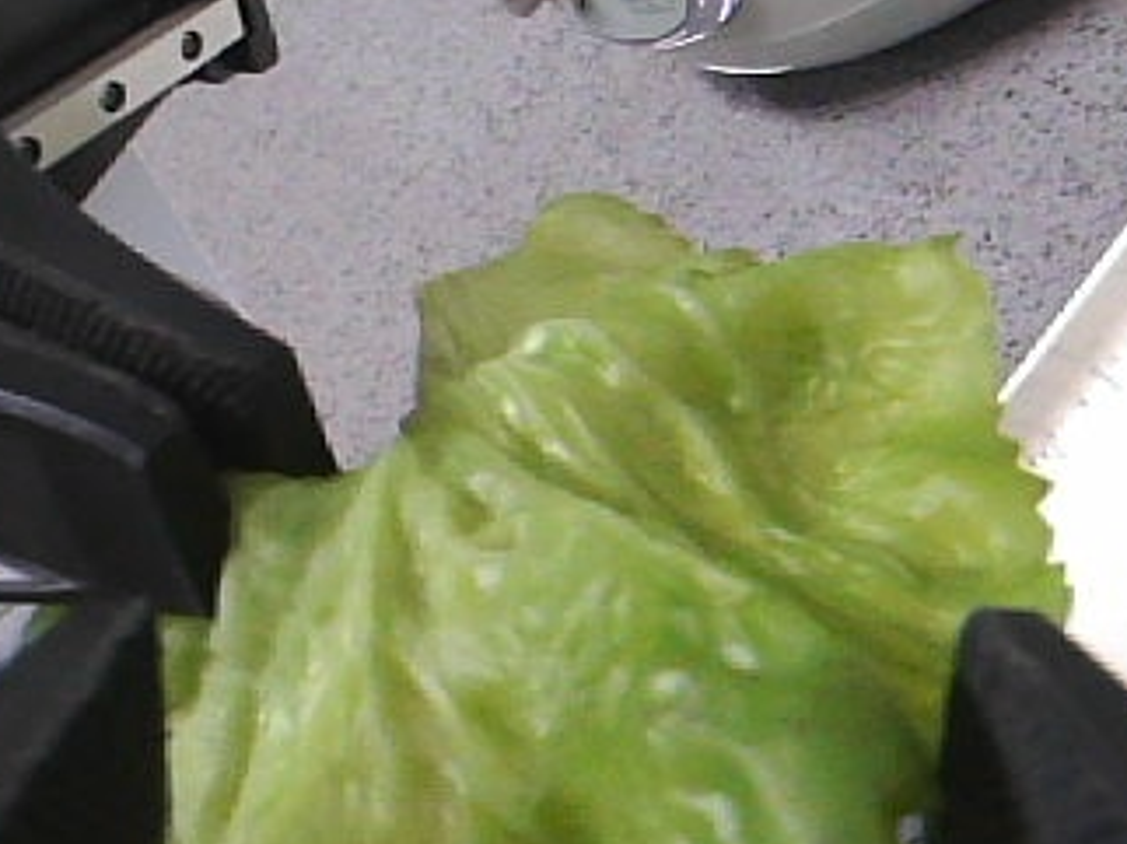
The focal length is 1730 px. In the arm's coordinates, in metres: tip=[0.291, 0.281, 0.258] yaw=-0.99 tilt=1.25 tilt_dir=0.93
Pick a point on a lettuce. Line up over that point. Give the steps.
Lettuce: pixel (558, 702)
Going straight down, the gripper lands at: (593, 750)
Error right in the picture ~ -0.001 m
Error up in the picture ~ 0.004 m
Picture right, in the arm's axes = (cos(yaw), sin(yaw)) = (cos(-0.99), sin(-0.99)) = (0.549, -0.836)
Picture up, in the arm's axes = (-sin(yaw), cos(yaw)) = (0.836, 0.549)
Move = error right * picture right + error up * picture up = -0.001 * (0.549, -0.836) + 0.004 * (0.836, 0.549) = (0.003, 0.003) m
New position = tip + move = (0.291, 0.281) + (0.003, 0.003) = (0.294, 0.284) m
Length of the move = sqrt(0.003**2 + 0.003**2) = 0.004 m
Lined up already (within 0.02 m)? 0.004 < 0.02, so yes
